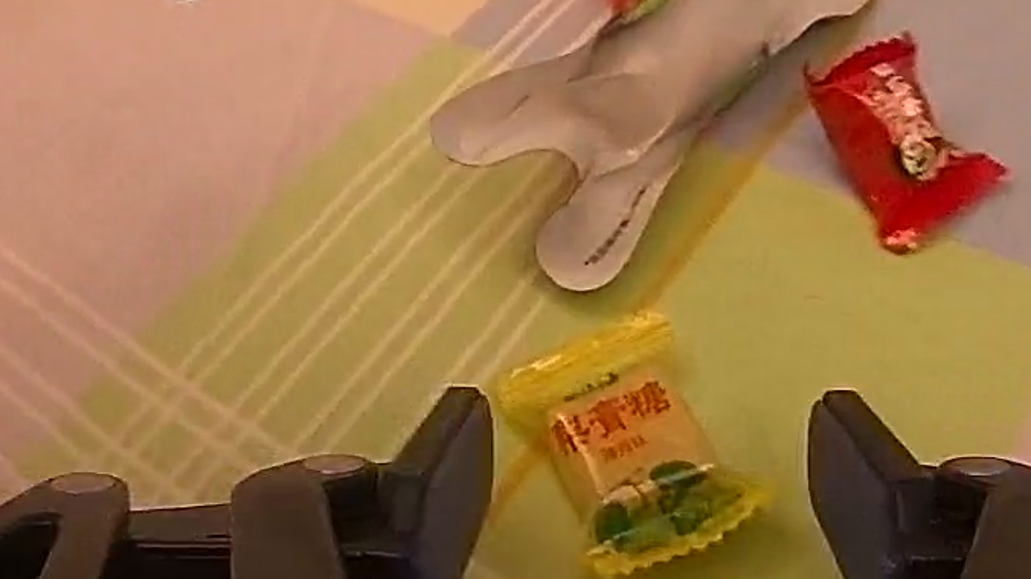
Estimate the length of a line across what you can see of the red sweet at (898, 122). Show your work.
Physical span ≈ 3.8 cm
Opposite edges: (860, 50), (950, 220)
Span in pixels = √((950 − 860)² + (220 − 50)²) = 192 px
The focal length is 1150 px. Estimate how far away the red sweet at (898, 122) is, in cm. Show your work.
Depth = focal length × physical span / span in pixels = 1150 × 3.8 / 192 = 22.8 cm
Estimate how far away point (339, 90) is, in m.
0.248
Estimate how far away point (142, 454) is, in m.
0.186
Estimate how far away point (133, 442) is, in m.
0.188
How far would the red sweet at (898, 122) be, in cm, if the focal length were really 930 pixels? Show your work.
Depth = focal length × physical span / span in pixels = 930 × 3.8 / 192 = 18.4 cm
